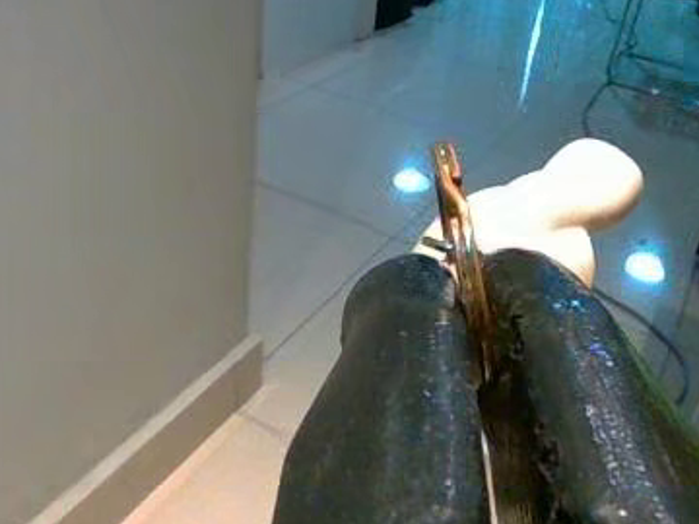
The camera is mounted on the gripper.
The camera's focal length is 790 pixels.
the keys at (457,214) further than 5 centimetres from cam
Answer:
Yes
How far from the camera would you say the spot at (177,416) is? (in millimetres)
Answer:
949 millimetres
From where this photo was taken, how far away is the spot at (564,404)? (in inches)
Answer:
2.5 inches
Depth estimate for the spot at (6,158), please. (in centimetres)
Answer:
60.8 centimetres
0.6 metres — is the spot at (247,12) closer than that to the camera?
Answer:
No
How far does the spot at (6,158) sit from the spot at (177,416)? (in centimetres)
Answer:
43.2 centimetres
